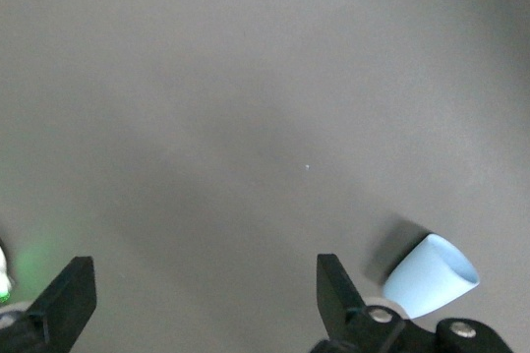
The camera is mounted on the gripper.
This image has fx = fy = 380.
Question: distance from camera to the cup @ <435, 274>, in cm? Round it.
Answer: 49 cm

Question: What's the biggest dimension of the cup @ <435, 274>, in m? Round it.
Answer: 0.11 m

